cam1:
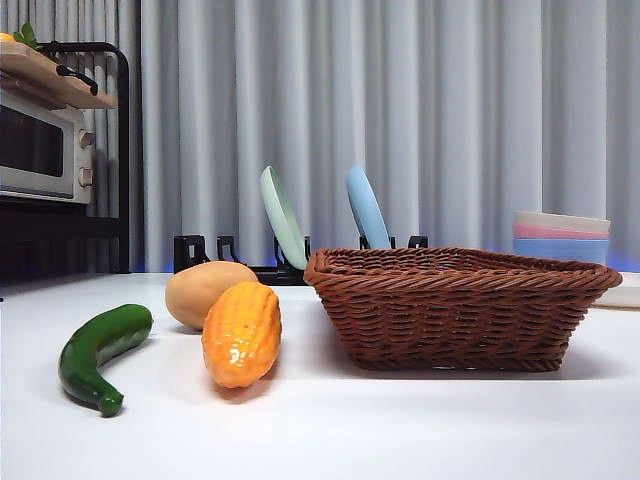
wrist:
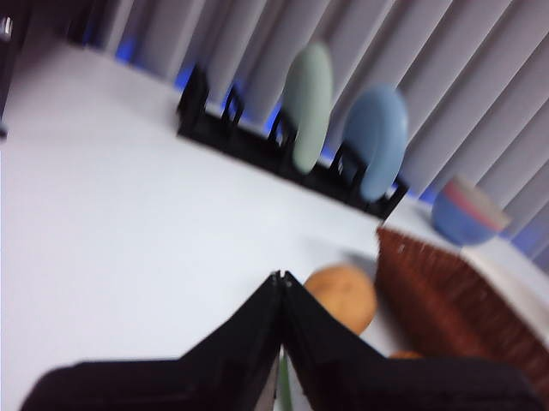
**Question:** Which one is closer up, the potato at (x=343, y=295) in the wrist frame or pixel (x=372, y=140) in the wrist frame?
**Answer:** the potato at (x=343, y=295) in the wrist frame

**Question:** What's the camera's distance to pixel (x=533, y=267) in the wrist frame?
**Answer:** 41.9 in

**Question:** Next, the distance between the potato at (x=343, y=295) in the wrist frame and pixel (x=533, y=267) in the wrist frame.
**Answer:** 38.9 in

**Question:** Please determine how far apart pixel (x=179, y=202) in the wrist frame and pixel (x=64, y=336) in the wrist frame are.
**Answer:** 8.0 in

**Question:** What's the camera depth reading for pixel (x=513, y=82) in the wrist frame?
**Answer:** 35.8 in

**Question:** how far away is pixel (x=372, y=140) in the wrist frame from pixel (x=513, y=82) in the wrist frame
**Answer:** 19.5 in

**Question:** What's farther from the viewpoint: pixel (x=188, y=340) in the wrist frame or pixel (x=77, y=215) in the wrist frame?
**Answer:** pixel (x=77, y=215) in the wrist frame

